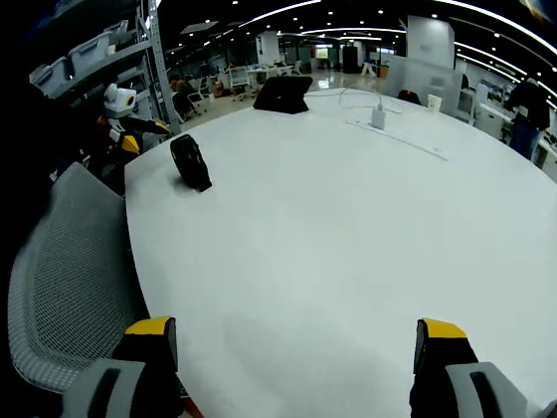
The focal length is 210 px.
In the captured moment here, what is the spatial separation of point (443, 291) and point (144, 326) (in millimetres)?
246

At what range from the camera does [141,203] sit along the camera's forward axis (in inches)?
13.68

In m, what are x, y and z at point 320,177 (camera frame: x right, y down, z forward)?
(0.064, -0.048, 0.316)

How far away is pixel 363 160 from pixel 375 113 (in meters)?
0.234

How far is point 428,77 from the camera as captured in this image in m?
0.739

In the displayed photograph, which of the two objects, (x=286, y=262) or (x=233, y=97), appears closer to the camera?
(x=286, y=262)

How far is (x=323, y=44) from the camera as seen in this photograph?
467.0 centimetres

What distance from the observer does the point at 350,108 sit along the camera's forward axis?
1.940 ft

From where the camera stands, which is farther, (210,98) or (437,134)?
(210,98)

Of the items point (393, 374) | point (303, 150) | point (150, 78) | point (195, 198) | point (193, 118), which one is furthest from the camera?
point (193, 118)

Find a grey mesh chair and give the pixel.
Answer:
(67, 293)

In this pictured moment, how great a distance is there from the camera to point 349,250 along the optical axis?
212mm

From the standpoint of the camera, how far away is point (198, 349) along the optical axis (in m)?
0.152

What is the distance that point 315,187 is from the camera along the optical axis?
0.979ft

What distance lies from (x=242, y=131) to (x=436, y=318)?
0.549m

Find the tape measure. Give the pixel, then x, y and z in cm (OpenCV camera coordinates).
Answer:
(188,160), at (-16.2, -8.7, 34.7)

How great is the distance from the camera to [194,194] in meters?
0.334

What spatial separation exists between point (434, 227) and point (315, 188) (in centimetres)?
17.3

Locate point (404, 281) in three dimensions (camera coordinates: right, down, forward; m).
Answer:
(0.123, 0.071, 0.171)
